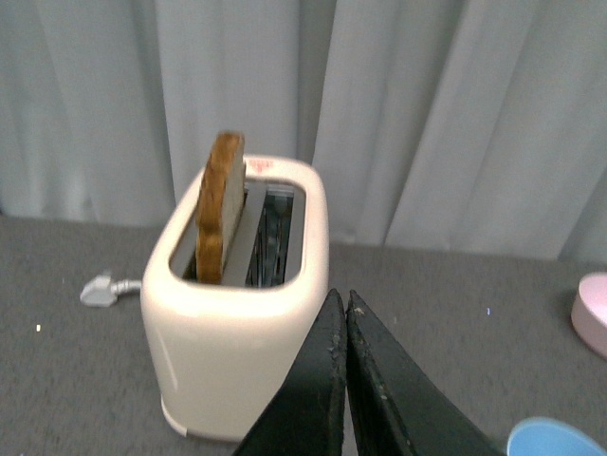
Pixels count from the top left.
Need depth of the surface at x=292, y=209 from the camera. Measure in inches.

The distance from the camera to the surface at x=292, y=209 is 12.6 inches.

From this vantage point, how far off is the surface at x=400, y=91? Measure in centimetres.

The surface at x=400, y=91 lies at roughly 44.4 centimetres from the camera.

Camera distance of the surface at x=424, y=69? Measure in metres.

Measured from the camera, the surface at x=424, y=69 is 0.427 metres away.

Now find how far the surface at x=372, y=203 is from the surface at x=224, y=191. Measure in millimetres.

Taking depth into account, the surface at x=224, y=191 and the surface at x=372, y=203 are 335 millimetres apart.

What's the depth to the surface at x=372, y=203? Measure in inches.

The depth of the surface at x=372, y=203 is 20.8 inches.

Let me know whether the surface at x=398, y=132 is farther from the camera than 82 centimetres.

no

